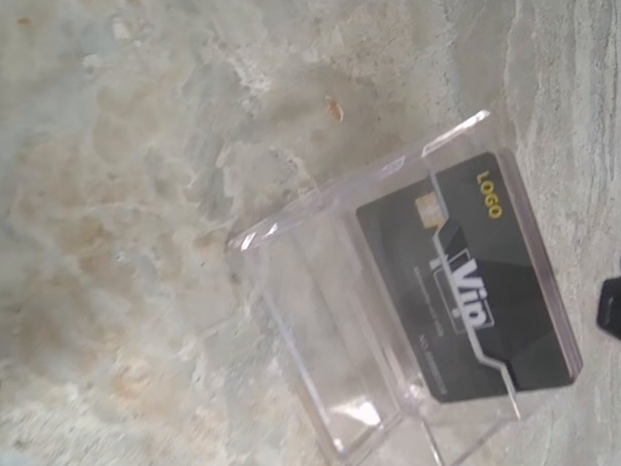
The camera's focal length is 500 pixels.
I want to know how far the black card at column 464, row 271 is from the camera. Give it in centimeters. Reply in plain English.
Answer:
It's about 19.1 centimeters away.
I want to know how far the point at column 146, row 11 is from the camera. Give it in centimeters. Reply in plain English.
Answer:
It's about 18.9 centimeters away.
I want to know how far the point at column 544, row 32 is from the camera. Give it in centimeters. Reply in plain English.
Answer:
It's about 35.5 centimeters away.
I want to know how far the point at column 207, row 60 is from the camera. Give it in centimeters. Reply in plain English.
Answer:
It's about 20.0 centimeters away.
I want to know how far the point at column 551, row 67 is from the camera. Give it in centimeters. Reply in plain English.
Answer:
It's about 35.5 centimeters away.
I want to know how far the point at column 126, row 89 is from the camera. Give it in centimeters. Reply in plain English.
Answer:
It's about 17.9 centimeters away.
